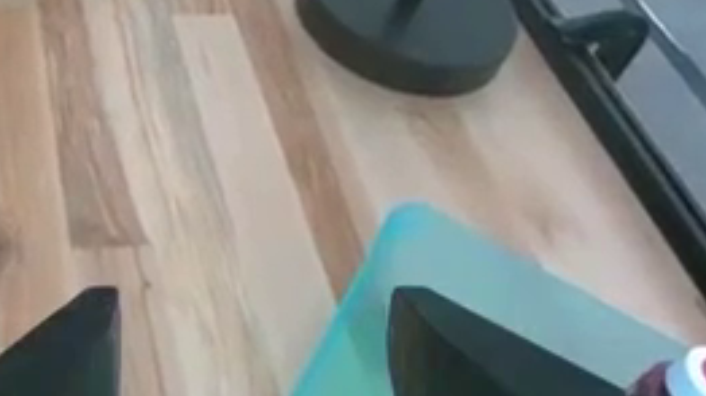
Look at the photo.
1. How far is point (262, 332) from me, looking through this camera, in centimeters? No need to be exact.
The depth is 43cm.
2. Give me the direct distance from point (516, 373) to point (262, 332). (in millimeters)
roughly 355mm
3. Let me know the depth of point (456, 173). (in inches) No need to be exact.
Point (456, 173) sits about 22in away.
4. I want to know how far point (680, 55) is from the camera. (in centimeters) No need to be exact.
About 242cm from the camera.
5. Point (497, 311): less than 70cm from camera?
yes
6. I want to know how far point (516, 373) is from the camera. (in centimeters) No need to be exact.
Estimated at 9cm.
